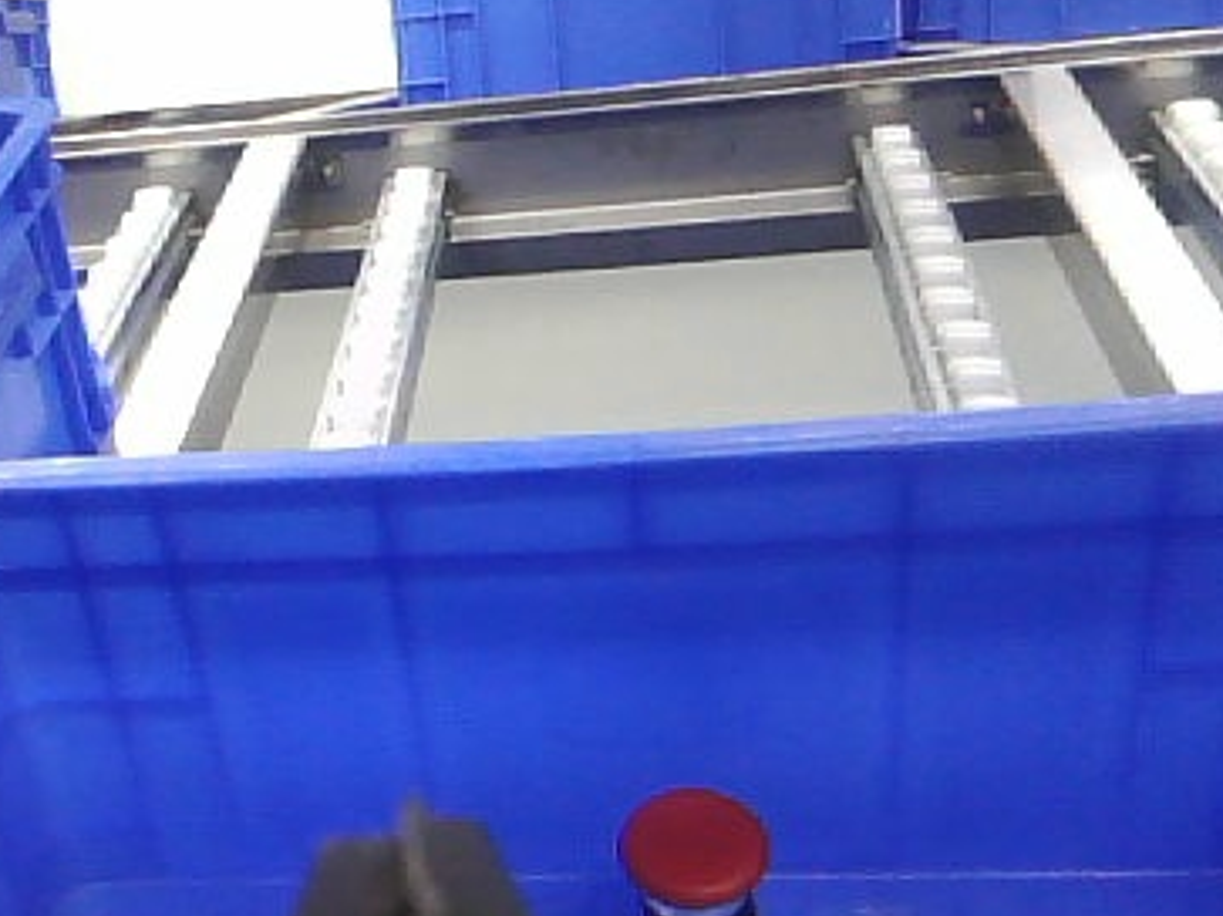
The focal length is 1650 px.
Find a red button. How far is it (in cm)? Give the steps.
Location: (692, 843)
Edges: (621, 848), (769, 848)
Apparent span = 769 - 621 = 148 px
Real span: about 3.8 cm
Distance = focal length * real span / apparent span = 1650 * 3.8 / 148 = 42.4 cm
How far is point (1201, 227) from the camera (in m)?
0.945
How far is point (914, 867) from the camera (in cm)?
50.9
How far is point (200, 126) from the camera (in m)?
1.185
